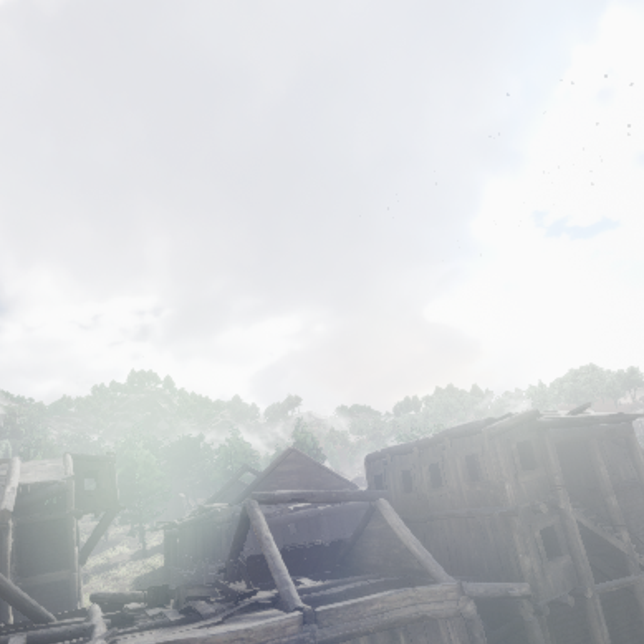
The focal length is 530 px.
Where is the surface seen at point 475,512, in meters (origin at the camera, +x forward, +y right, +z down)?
(17.91, 5.34, 6.74)

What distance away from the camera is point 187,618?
14105mm

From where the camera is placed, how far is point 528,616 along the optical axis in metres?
15.1

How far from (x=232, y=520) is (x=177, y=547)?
5357 millimetres

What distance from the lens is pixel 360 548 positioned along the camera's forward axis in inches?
794

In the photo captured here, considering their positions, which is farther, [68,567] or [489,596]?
[68,567]

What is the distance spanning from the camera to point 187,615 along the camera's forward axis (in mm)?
14148

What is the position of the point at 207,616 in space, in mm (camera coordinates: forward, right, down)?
(13817, -3037, 8005)

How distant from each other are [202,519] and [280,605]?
20668 millimetres

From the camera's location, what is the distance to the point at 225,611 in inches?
558

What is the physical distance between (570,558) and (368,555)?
6.99m

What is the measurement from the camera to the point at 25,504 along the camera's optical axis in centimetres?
2501

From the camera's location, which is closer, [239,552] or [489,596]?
[489,596]

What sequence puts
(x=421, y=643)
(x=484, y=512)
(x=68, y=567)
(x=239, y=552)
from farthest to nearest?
1. (x=68, y=567)
2. (x=239, y=552)
3. (x=484, y=512)
4. (x=421, y=643)

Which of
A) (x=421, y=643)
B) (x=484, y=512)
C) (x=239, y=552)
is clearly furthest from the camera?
(x=239, y=552)

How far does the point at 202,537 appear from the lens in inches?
1402

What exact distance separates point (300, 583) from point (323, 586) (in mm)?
1403

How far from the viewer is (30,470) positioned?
26613 mm

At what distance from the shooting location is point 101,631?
44.7 feet

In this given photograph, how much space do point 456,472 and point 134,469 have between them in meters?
35.2

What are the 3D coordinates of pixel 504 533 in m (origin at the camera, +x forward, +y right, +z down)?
(16.77, 5.93, 7.03)

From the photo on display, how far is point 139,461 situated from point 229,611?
3540 cm

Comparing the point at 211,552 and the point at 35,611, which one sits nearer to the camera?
the point at 35,611
